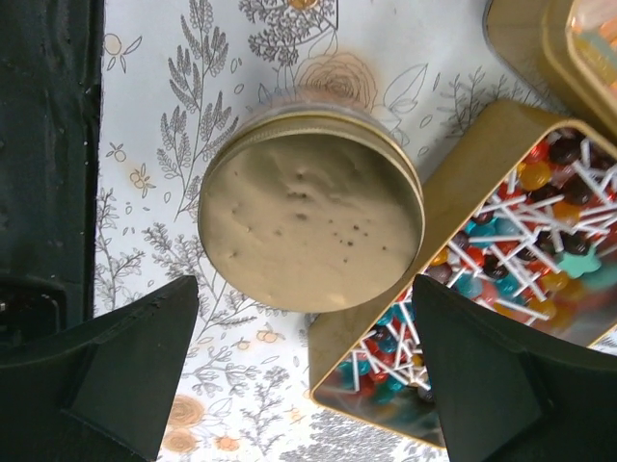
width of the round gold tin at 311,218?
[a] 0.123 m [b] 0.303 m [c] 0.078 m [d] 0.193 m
c
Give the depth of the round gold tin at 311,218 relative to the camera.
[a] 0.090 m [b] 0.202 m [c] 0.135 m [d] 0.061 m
c
